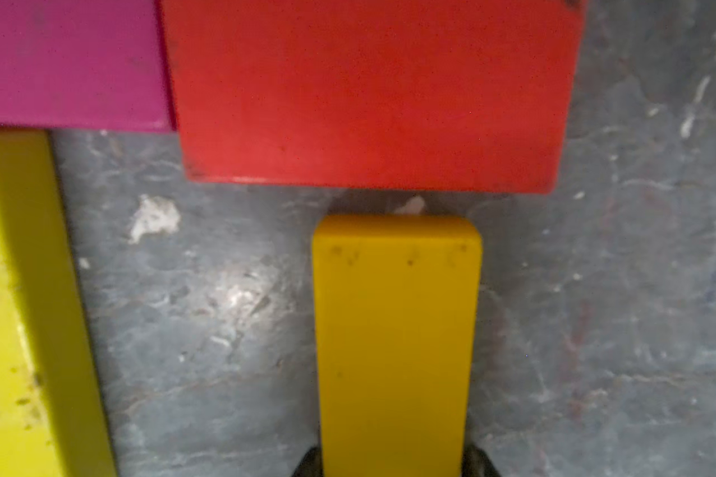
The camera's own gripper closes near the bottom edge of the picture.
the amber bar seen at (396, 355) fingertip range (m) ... 0.04
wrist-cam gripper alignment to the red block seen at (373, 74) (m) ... 0.01 to the left, then 0.08 up
